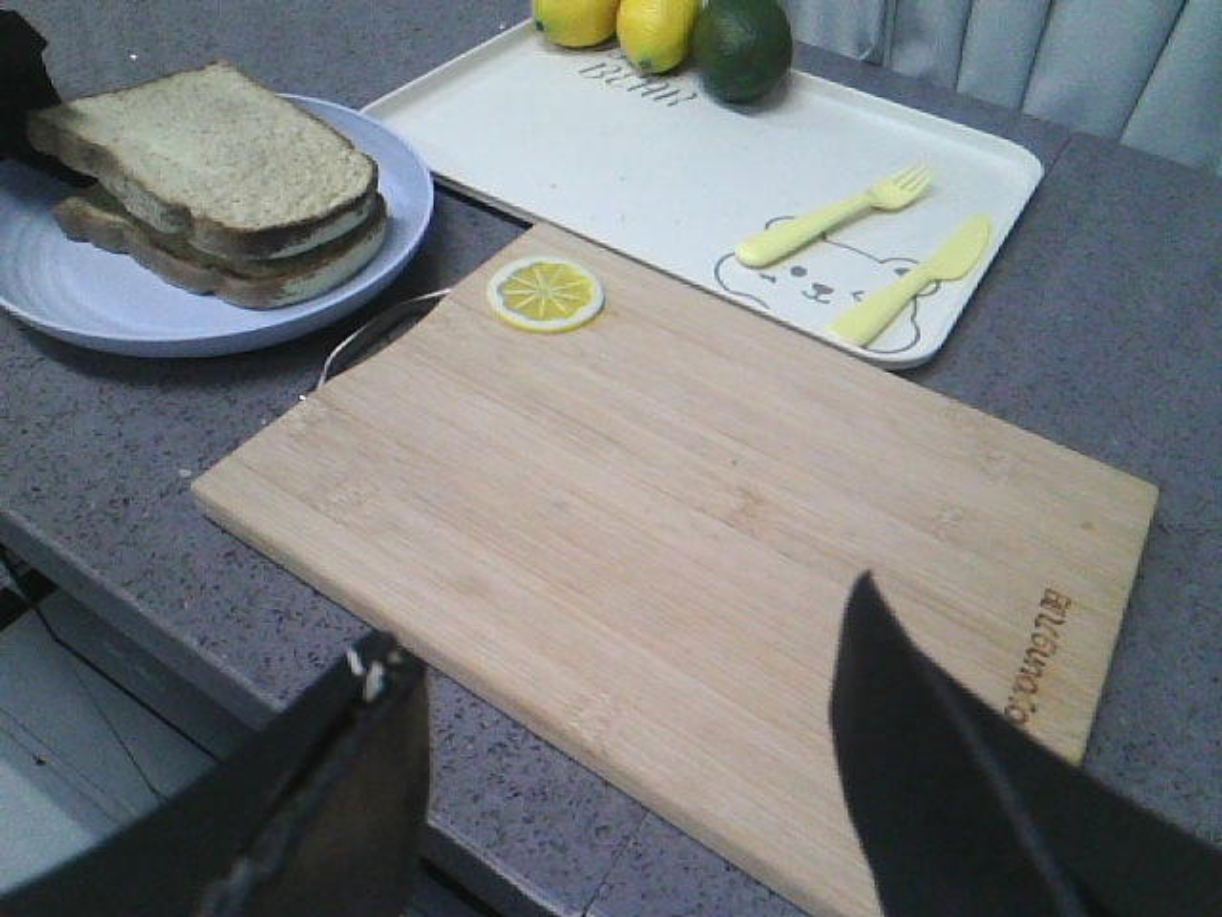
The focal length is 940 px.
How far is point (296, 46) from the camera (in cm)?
67.8
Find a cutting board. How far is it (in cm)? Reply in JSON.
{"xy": [667, 497], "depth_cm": 38.4}
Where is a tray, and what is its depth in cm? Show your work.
Location: (652, 180)
Edge pixels: (462, 54), (988, 271)
Size in the image = sqrt((988 - 462)**2 + (271 - 54)**2) = 569 px
Real size ~ 38.0 cm
Depth = focal length * real size / size in the image = 940 * 38.0 / 569 = 62.8 cm
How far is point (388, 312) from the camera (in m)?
0.466
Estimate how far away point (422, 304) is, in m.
0.477
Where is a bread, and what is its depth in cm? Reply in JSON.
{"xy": [209, 144], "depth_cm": 46.5}
